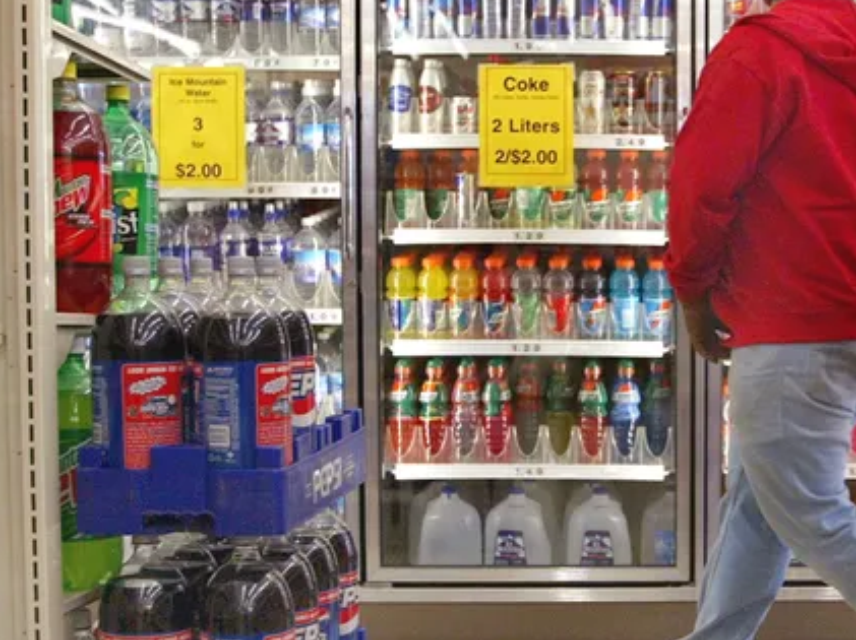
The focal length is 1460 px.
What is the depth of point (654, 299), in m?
4.516
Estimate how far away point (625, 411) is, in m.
4.539
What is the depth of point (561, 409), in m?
4.719
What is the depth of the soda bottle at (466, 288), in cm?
448.4
